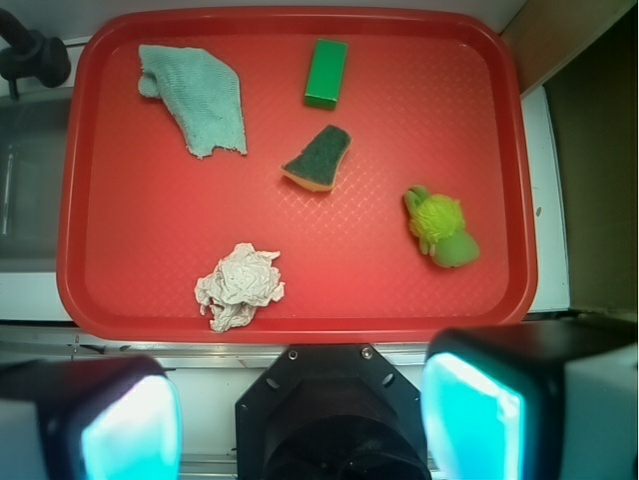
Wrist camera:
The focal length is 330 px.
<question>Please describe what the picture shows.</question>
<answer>The picture shows a red tray holding a teal cloth, a green block, a dark green and orange sponge-like piece, a crumpled whitish item and a small green toy-like object, with parts of a gripper visible at the bottom edge.</answer>
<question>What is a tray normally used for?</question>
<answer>A tray is normally used for holding or carrying items.</answer>
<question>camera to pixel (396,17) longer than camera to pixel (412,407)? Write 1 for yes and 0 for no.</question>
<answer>1</answer>
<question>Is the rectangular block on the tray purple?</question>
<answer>No, the rectangular block is green.</answer>
